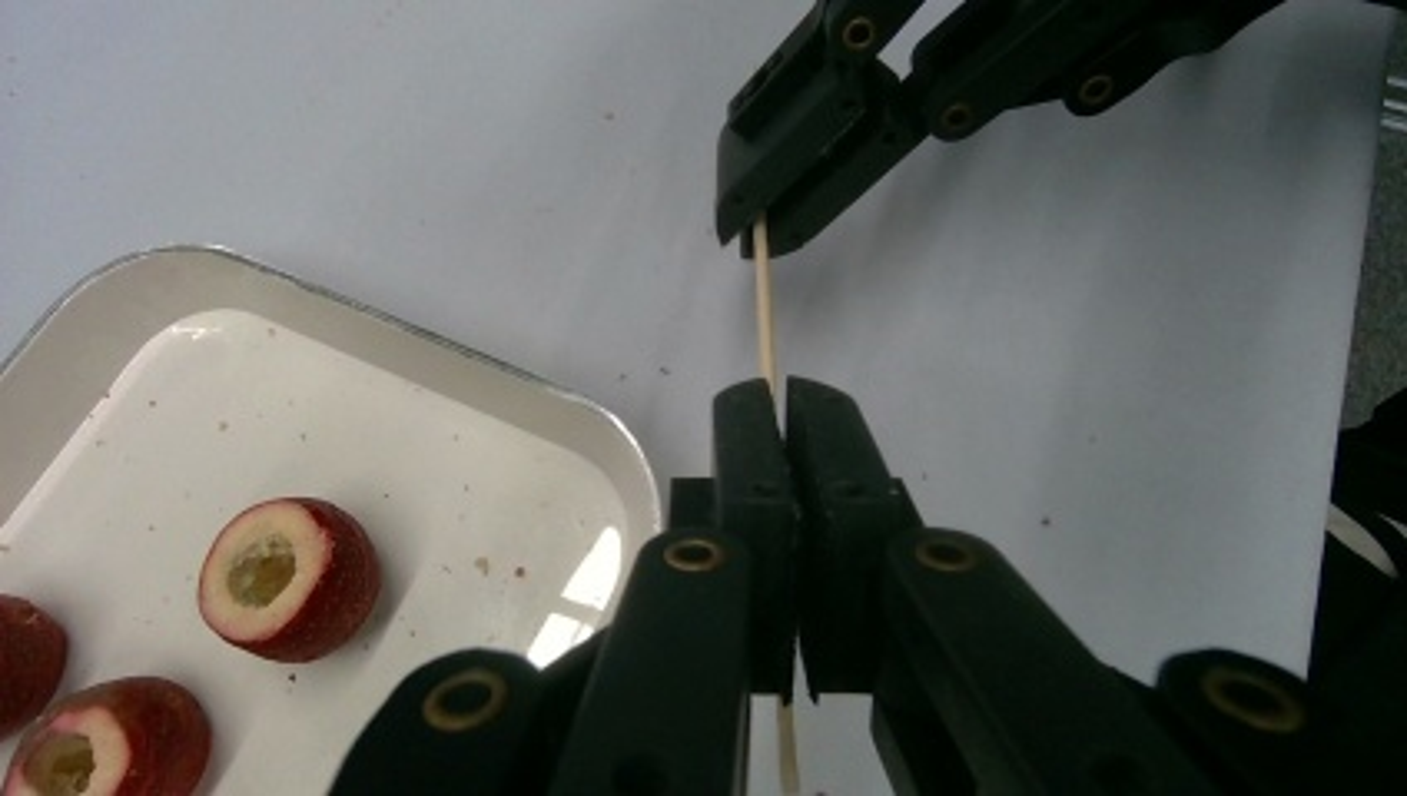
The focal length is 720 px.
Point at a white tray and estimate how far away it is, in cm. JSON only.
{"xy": [214, 389], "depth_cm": 16.9}
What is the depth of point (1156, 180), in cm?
17.9
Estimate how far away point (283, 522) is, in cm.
13.7
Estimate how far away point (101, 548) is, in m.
0.157
